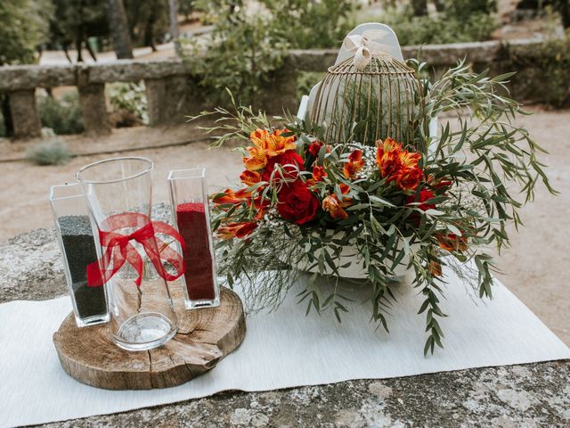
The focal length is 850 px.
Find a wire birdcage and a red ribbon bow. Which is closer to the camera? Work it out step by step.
Wire birdcage: at (369, 102), depth: about 125.2 cm
Red ribbon bow: at (130, 252), depth: about 105.0 cm
Comparison: 105.0 < 125.2
Answer: red ribbon bow
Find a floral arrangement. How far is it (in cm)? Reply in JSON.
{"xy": [377, 200], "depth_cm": 105.2}
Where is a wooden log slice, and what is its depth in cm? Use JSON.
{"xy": [157, 362], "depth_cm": 105.7}
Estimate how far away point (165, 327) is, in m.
1.103
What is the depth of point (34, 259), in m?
1.412
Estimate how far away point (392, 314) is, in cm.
118.6
